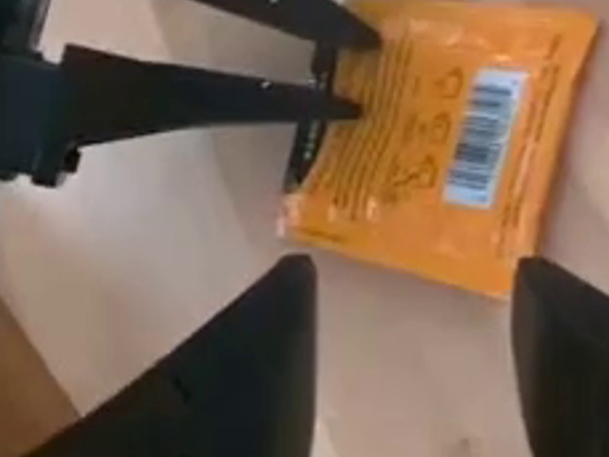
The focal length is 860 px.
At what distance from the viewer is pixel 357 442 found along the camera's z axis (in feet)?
0.669

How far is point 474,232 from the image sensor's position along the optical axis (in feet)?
0.617

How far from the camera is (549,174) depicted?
0.586 feet

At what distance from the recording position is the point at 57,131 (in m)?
0.180

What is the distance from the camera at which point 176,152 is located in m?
0.252

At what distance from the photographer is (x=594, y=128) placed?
176mm

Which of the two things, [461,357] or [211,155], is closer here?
[461,357]

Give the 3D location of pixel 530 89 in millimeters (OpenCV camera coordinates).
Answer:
(49, -30, 183)

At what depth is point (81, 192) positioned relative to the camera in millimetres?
277

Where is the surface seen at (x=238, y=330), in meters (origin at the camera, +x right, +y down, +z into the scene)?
(-0.006, 0.010, 0.085)

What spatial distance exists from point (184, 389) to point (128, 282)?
191 mm

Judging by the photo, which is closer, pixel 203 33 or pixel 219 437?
pixel 219 437

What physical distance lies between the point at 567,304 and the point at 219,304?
15.2 cm

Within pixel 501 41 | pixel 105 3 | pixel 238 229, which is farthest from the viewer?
pixel 105 3

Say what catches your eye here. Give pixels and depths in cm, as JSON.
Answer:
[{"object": "sachet", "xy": [445, 144], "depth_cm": 19.5}]

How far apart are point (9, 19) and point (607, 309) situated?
13.2cm

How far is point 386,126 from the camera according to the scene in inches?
8.08

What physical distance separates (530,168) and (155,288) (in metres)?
0.118
